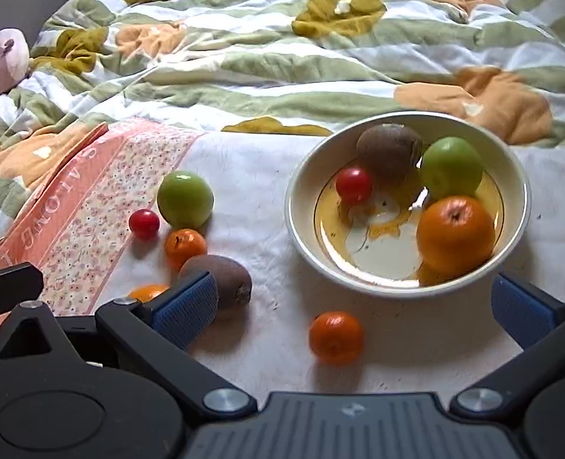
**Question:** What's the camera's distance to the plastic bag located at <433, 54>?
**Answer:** This image doesn't seem to have a plastic bag in it.

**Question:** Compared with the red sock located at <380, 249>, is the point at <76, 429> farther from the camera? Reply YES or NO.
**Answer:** I don't see the red sock anywhere in the frame.

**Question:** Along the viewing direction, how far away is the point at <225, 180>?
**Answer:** 447 mm

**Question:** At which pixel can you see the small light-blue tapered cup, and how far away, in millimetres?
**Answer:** I can't find the small light-blue tapered cup in this picture.

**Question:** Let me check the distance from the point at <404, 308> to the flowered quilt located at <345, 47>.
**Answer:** 727 mm

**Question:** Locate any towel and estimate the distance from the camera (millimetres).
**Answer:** <259, 163>, 450 mm

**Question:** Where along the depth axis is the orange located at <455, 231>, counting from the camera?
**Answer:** 279 mm

